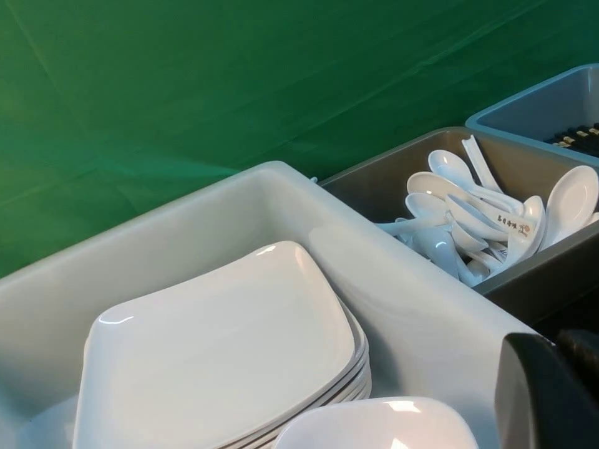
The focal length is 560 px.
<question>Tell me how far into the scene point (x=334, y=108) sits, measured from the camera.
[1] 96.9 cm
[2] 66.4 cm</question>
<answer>[2] 66.4 cm</answer>
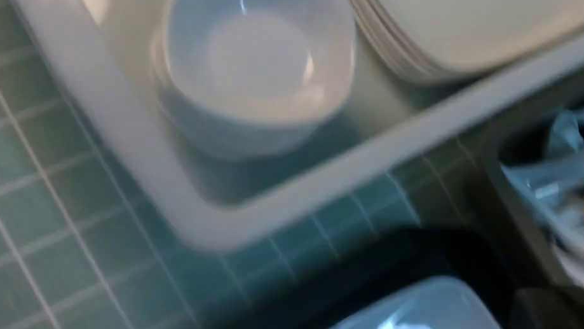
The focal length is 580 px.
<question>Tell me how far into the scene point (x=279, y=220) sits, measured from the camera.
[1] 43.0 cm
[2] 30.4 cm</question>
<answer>[2] 30.4 cm</answer>
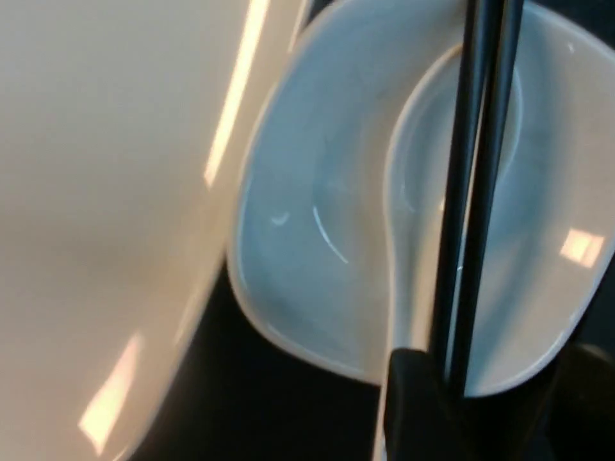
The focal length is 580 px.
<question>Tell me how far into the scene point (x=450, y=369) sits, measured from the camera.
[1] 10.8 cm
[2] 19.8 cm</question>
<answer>[2] 19.8 cm</answer>
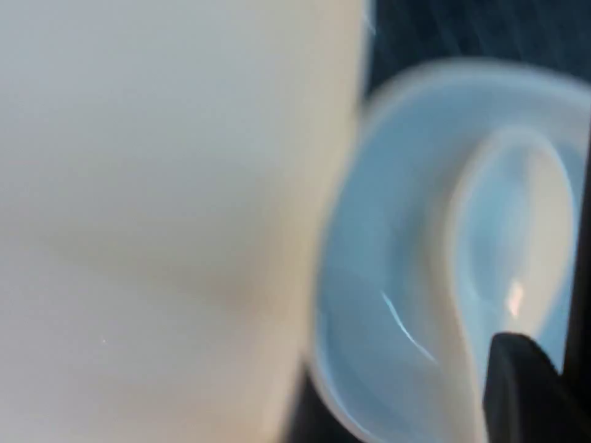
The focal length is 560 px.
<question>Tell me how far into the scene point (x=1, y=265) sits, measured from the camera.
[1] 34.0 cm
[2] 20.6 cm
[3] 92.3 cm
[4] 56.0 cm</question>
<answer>[2] 20.6 cm</answer>
